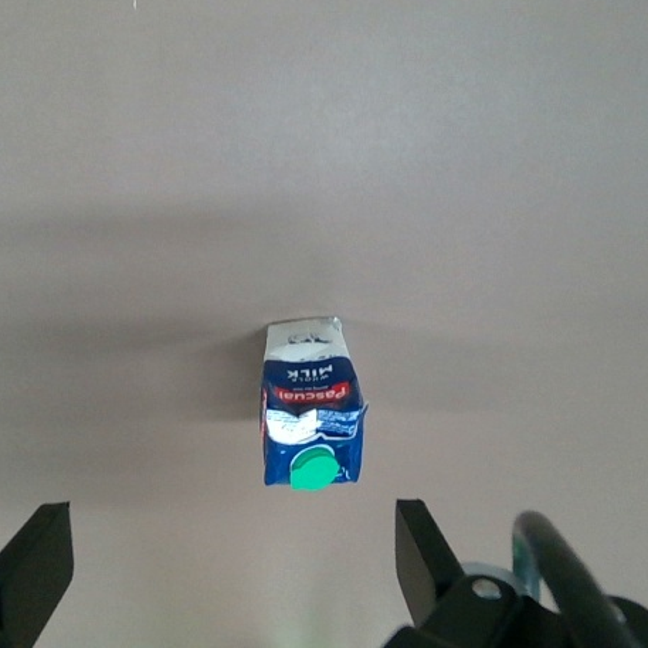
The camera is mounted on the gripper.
Question: Check whether the blue milk carton at [312, 403] measures more than 3 cm from side to side. True or false?
Answer: True

